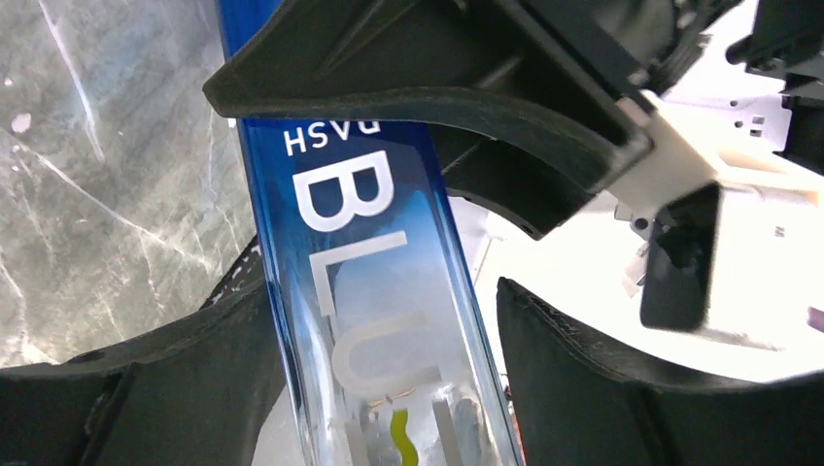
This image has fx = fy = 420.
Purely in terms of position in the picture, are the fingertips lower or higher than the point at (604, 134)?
lower

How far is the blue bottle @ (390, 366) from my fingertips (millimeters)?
45 millimeters

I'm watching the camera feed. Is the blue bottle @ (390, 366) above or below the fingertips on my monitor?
below

